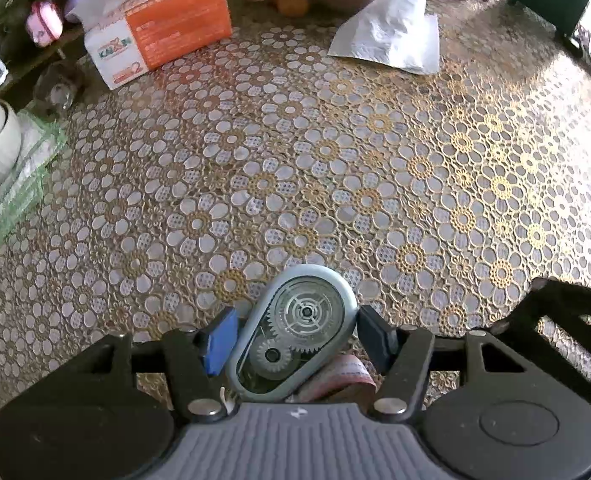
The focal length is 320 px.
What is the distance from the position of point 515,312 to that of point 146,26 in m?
0.327

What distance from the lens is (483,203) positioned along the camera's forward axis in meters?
0.195

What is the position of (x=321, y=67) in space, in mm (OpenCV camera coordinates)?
(22, -148, 243)

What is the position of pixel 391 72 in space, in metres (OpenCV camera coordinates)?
(0.083, -0.146, 0.241)

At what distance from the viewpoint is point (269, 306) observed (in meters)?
0.163

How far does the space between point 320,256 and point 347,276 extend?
1.9cm

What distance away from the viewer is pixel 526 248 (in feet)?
0.599

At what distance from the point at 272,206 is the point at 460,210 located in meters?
0.126

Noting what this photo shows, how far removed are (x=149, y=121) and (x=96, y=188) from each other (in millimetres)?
70

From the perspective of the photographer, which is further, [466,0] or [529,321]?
[466,0]

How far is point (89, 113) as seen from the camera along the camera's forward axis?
240mm

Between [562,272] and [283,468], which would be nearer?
[283,468]

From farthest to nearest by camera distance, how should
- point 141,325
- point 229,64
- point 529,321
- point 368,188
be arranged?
point 229,64 > point 368,188 > point 141,325 > point 529,321

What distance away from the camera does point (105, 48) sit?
0.199 meters

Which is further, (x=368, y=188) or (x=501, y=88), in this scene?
(x=501, y=88)

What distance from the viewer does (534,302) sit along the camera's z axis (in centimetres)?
11.1

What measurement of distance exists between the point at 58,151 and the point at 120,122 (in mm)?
70

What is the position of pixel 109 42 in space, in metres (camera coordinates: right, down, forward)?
(-0.159, -0.168, 0.196)

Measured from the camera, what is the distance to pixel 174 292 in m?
0.181

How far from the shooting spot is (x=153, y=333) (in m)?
0.173

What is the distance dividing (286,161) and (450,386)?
0.178 metres

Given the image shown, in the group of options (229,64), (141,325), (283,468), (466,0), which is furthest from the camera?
(466,0)

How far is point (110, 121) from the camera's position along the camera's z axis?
0.233m
